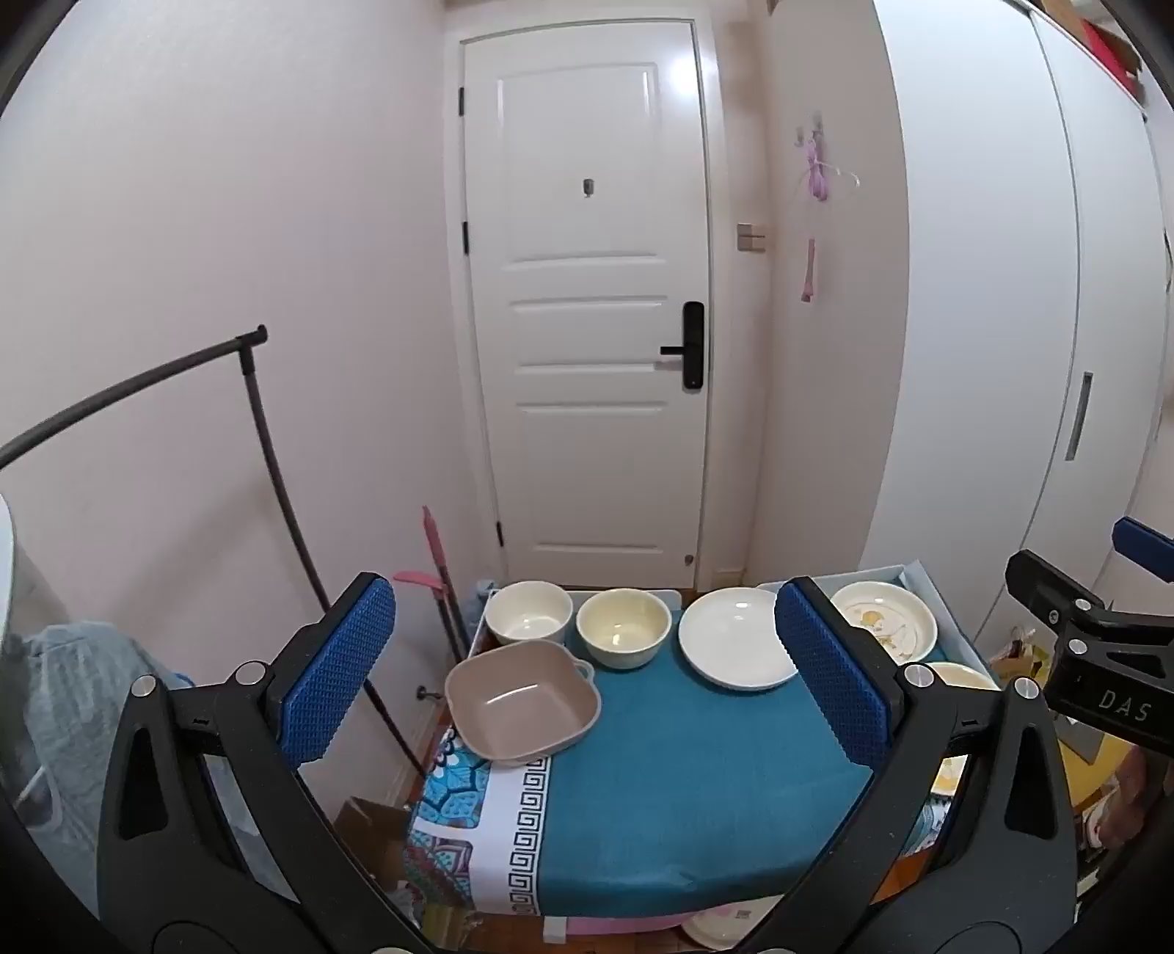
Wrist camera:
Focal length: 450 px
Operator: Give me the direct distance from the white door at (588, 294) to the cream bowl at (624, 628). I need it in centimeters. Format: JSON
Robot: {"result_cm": 89.4}
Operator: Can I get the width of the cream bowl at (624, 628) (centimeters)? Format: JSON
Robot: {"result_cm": 11.1}
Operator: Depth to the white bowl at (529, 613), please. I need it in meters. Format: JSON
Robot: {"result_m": 0.550}
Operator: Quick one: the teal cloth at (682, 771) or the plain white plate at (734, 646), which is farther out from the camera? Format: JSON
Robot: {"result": "plain white plate"}
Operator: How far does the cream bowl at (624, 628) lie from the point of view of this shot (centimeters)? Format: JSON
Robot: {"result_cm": 52.4}
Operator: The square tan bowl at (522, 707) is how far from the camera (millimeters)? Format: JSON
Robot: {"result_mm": 431}
